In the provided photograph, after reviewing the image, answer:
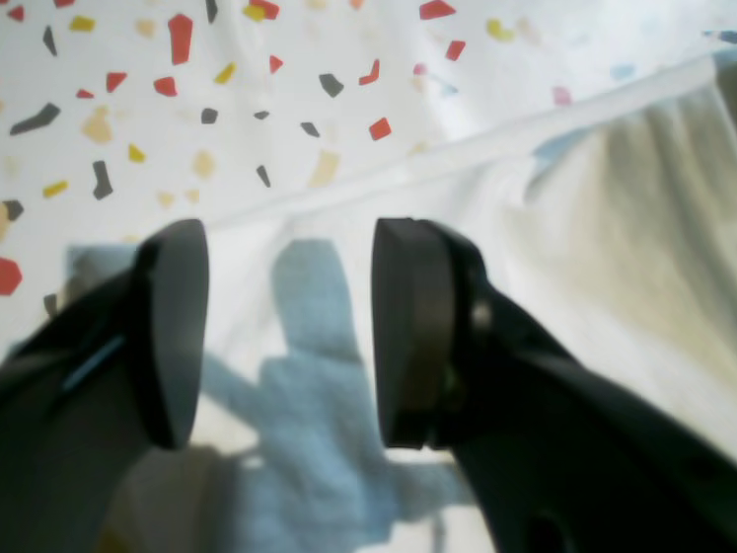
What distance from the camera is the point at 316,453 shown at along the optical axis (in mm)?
178

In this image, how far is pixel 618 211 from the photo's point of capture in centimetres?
19.9

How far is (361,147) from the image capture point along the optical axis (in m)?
0.205

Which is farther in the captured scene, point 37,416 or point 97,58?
point 97,58

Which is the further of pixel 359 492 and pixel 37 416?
pixel 359 492

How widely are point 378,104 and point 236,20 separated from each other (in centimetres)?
6.5

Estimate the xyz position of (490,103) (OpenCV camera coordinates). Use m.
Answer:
(0.046, -0.066, 0.215)

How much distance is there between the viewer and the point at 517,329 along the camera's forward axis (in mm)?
87

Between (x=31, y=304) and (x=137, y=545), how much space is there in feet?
0.300

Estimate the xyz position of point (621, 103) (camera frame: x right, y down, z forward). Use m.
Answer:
(0.094, -0.065, 0.217)

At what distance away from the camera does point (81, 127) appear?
192mm

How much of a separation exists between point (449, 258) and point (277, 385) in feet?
0.361

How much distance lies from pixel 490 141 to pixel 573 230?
45 mm

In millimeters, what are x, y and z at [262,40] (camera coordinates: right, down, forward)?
(-42, -91, 208)

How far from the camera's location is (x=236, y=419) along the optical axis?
179 mm

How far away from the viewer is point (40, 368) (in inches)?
2.62

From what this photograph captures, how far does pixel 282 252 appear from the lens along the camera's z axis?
193 millimetres

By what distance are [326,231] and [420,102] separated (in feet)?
0.207

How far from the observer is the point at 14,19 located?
0.645 feet

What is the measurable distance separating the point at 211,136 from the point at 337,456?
4.92 inches
